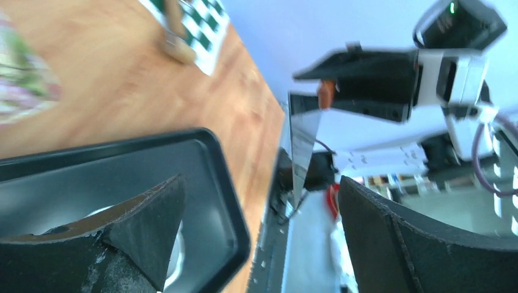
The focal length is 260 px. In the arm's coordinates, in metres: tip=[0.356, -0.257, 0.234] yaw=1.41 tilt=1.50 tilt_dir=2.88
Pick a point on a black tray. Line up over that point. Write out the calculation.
Black tray: pixel (58, 184)
Spot straight below the gripper: (72, 234)
Offset right in the image ~ -0.029 m
Offset up in the image ~ 0.042 m
Image right, in the arm's axes = (cos(yaw), sin(yaw)) = (cos(1.41), sin(1.41)) = (0.160, 0.987)
Image up, in the arm's axes = (-sin(yaw), cos(yaw)) = (-0.987, 0.160)
Move = offset right * image right + offset up * image up = -0.029 * (0.160, 0.987) + 0.042 * (-0.987, 0.160) = (-0.046, -0.022) m
New position = tip + move = (0.356, -0.257) + (-0.046, -0.022) = (0.310, -0.279) m
Length of the move = sqrt((-0.046)**2 + (-0.022)**2) = 0.051 m
Already lined up (within 0.02 m)? 0.051 >= 0.02, so no
